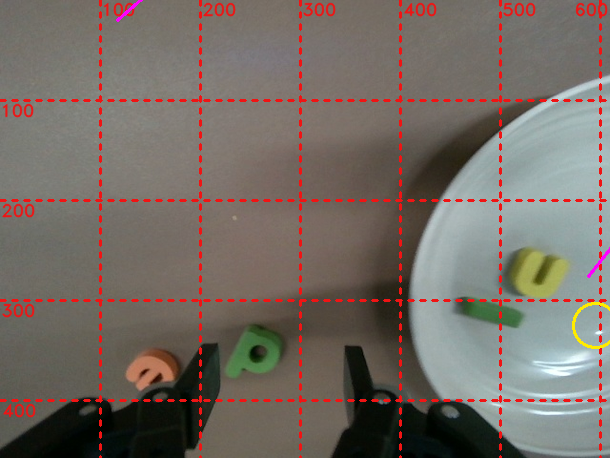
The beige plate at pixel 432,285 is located 0.085 m from the end effector's fingertips.
